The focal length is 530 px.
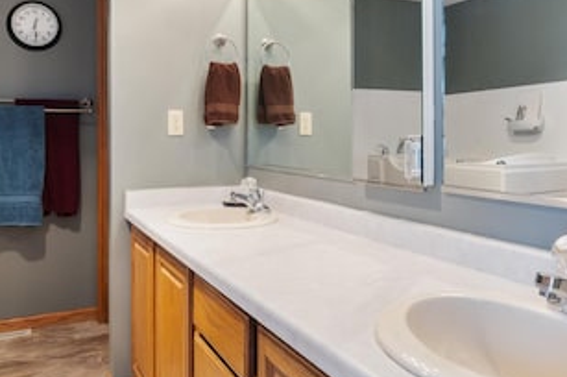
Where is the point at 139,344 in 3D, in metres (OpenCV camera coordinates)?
(-0.58, 0.62, 2.21)

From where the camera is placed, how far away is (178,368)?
1.64 metres

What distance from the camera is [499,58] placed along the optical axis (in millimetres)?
1213

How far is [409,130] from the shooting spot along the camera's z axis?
1.48 metres

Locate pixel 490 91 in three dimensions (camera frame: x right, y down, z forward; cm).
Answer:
(50, -24, 124)

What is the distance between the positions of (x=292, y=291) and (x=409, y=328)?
29cm

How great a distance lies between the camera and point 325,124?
1924 mm

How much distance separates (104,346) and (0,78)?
162 cm

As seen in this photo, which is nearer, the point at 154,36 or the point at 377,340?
the point at 377,340

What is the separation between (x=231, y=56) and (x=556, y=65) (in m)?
1.65

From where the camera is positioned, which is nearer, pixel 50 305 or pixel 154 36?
pixel 154 36

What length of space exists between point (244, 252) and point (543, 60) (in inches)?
34.7

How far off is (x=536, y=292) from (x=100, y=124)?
278cm

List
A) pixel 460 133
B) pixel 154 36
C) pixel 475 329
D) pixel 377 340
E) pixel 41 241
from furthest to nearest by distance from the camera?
pixel 41 241, pixel 154 36, pixel 460 133, pixel 475 329, pixel 377 340

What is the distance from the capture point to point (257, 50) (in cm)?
238

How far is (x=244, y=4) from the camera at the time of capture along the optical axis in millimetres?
2466

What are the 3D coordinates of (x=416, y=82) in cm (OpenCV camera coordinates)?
(37, -30, 144)

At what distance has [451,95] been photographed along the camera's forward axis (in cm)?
134

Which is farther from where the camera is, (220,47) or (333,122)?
(220,47)

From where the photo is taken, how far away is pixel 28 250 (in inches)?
126

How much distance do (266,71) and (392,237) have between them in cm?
112

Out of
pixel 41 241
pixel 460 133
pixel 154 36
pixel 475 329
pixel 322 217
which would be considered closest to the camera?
pixel 475 329

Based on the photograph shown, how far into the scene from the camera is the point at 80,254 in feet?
10.8
